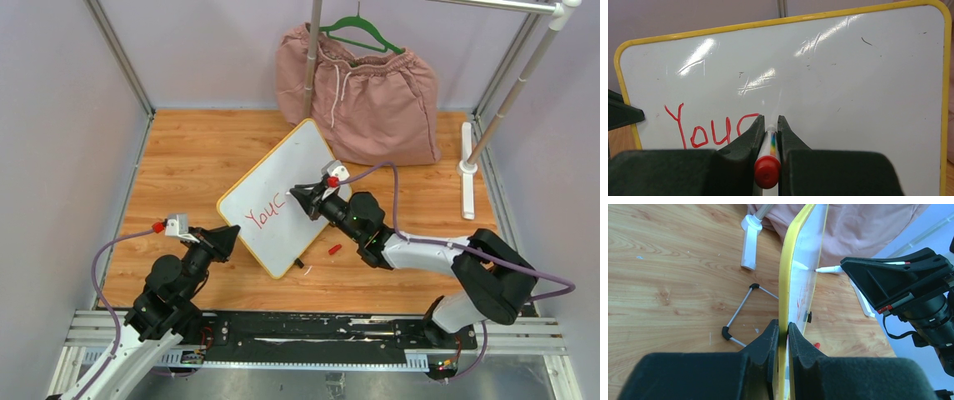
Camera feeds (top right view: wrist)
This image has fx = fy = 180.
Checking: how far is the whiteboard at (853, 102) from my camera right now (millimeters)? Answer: Depth: 181 millimeters.
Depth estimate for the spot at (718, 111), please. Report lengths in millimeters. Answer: Somewhere near 192 millimeters.
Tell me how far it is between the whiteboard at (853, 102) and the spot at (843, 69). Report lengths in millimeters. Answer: 35 millimeters
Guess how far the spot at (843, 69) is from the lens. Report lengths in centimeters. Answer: Roughly 17.6 centimeters.
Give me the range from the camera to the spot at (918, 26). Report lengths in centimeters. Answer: I'd estimate 16.8 centimeters.
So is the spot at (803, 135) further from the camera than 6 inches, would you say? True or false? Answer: True
